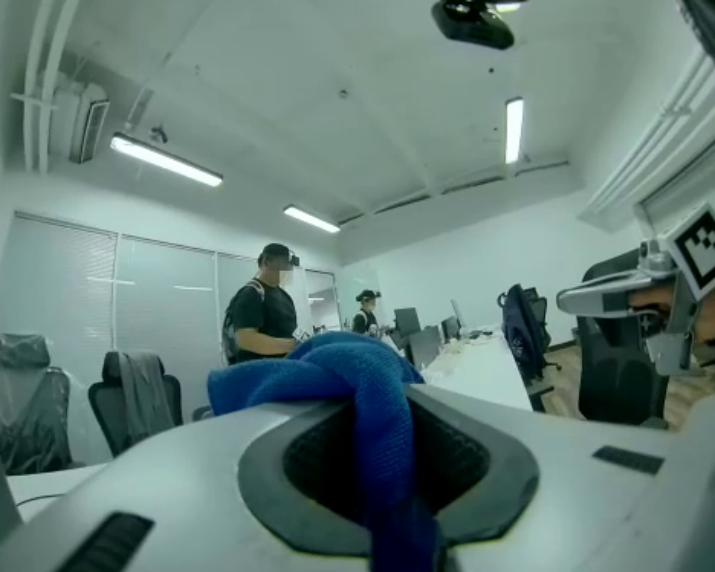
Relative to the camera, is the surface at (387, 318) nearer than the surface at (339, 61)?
No.
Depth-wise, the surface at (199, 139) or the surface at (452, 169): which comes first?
The surface at (199, 139).
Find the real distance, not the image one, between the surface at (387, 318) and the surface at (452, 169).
10.0 ft.
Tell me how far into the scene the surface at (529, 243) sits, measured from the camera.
11.0 ft.
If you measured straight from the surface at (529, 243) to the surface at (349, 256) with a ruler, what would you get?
11.8 ft.
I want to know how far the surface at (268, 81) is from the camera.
5.9 ft.
